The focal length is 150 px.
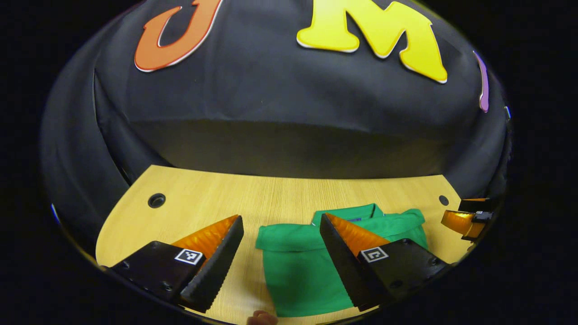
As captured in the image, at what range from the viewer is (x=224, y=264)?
0.072m

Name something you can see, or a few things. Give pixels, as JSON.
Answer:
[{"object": "wooden table", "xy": [253, 198]}, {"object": "green shirt", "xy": [300, 266]}]

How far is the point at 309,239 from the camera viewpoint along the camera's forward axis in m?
0.226
